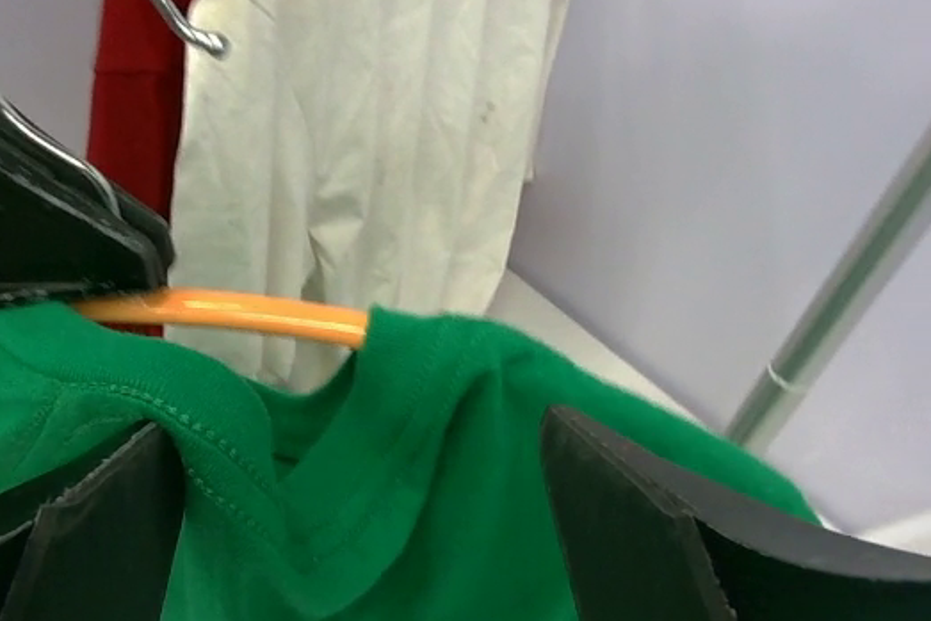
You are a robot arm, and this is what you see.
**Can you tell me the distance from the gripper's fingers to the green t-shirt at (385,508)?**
20 mm

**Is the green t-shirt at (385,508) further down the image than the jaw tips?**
yes

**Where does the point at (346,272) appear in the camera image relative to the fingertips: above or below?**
above

